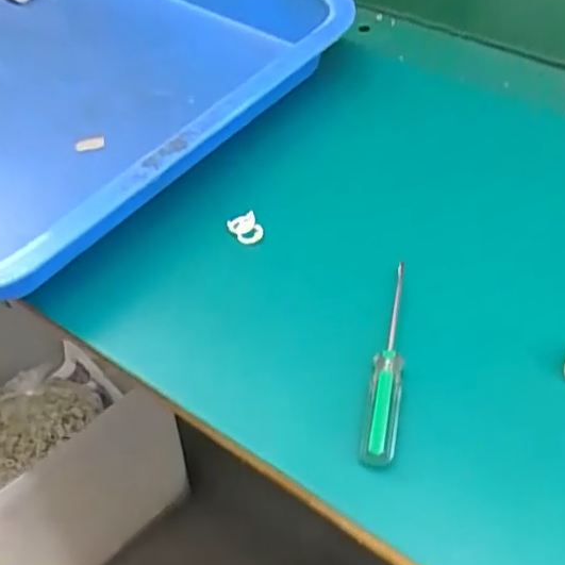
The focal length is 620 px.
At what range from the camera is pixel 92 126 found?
0.49 m

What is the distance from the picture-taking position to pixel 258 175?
1.582 ft

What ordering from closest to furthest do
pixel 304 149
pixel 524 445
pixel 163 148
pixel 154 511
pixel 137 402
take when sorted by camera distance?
pixel 163 148 → pixel 304 149 → pixel 524 445 → pixel 137 402 → pixel 154 511

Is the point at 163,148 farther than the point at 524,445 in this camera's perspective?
No

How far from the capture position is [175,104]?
481 millimetres

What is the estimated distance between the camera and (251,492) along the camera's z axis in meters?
0.99

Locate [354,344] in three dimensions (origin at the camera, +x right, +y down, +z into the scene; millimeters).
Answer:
(74, 67, 644)

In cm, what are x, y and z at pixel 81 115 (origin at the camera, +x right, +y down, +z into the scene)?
(-14.9, -11.8, 49.4)

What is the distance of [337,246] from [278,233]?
0.06 m

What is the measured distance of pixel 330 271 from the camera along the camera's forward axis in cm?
59.3

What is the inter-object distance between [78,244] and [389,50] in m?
0.28

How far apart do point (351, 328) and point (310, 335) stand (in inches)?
1.72

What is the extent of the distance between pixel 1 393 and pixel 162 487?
1.285 feet

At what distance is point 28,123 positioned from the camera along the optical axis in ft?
1.63

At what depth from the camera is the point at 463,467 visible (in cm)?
61.6

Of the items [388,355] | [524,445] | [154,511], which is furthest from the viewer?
[154,511]

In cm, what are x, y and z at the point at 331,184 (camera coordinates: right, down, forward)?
(3.9, -7.3, 52.8)

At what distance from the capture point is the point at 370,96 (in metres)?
0.51

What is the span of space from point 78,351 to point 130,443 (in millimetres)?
439

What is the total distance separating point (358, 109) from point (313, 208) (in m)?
0.08

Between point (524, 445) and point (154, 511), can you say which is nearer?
point (524, 445)

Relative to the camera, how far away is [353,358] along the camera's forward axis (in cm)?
65.2

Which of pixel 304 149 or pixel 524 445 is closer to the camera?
pixel 304 149
